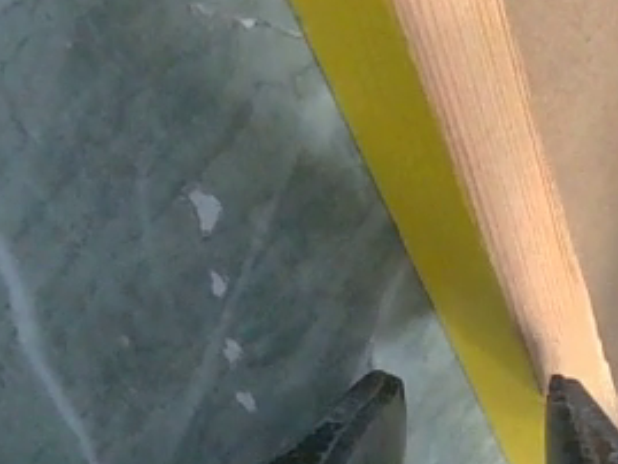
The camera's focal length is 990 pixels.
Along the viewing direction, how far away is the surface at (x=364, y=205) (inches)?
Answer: Maybe 5.5 inches.
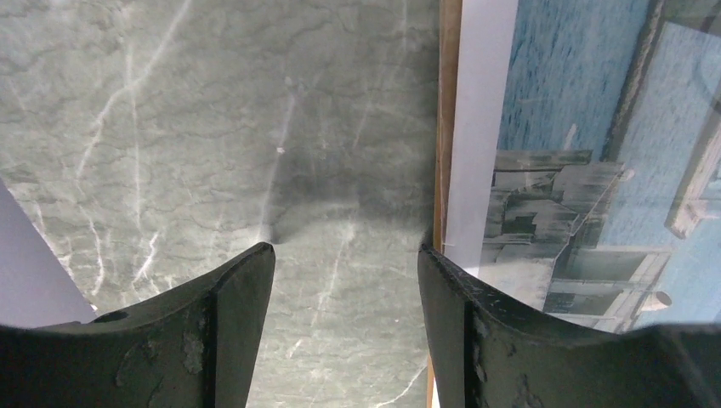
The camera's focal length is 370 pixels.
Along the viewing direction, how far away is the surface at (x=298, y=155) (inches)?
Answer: Maybe 5.2 inches.
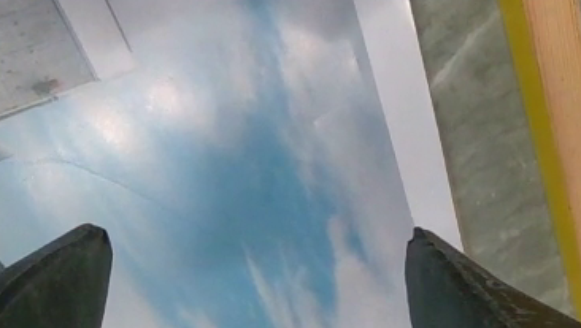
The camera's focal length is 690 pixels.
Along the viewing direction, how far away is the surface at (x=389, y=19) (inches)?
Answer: Maybe 7.5 inches.
